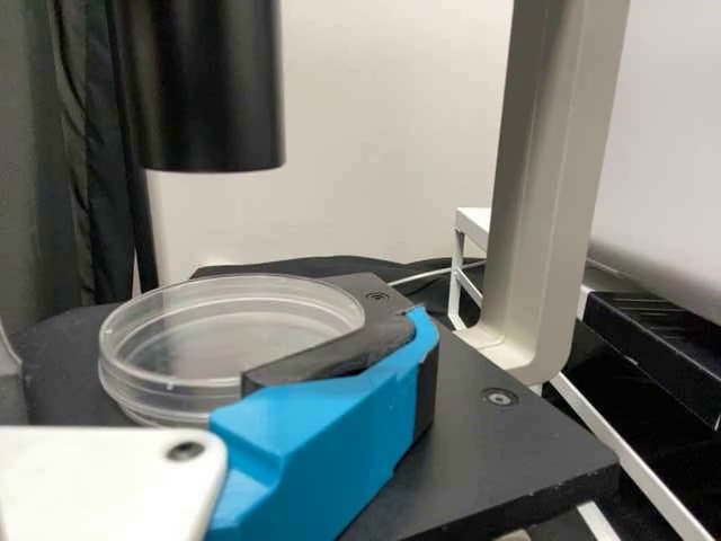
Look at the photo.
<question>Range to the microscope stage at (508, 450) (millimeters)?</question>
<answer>145 millimetres</answer>
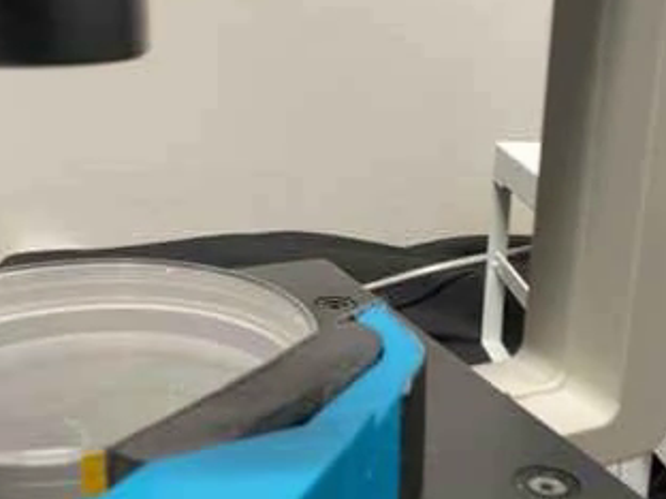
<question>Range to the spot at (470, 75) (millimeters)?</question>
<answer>1028 millimetres</answer>
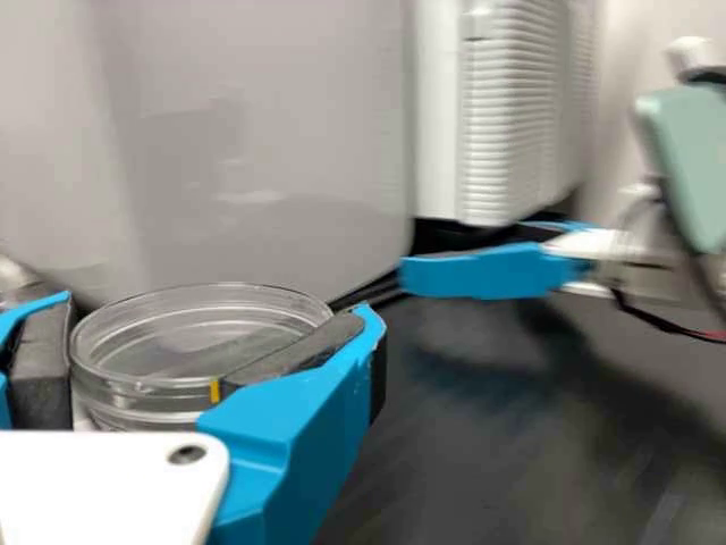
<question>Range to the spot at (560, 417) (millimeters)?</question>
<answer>240 millimetres</answer>
